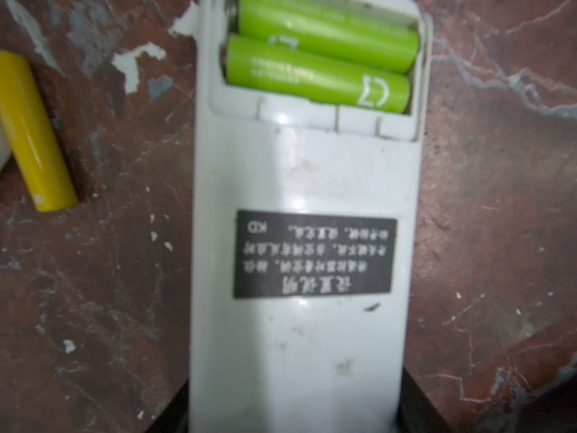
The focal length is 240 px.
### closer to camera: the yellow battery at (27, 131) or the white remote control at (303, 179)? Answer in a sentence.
Between the yellow battery at (27, 131) and the white remote control at (303, 179), the one that comes first in depth is the white remote control.

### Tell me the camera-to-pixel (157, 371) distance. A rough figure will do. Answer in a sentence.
In this image, the depth of pixel (157, 371) is roughly 11 centimetres.

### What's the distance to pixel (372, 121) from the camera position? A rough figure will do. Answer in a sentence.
In this image, the depth of pixel (372, 121) is roughly 6 centimetres.

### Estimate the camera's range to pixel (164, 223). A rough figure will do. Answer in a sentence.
Seen from the camera, pixel (164, 223) lies at a depth of 9 centimetres.

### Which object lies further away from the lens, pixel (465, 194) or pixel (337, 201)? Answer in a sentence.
Comparing how far pixel (465, 194) and pixel (337, 201) are from the camera, the farther is pixel (465, 194).

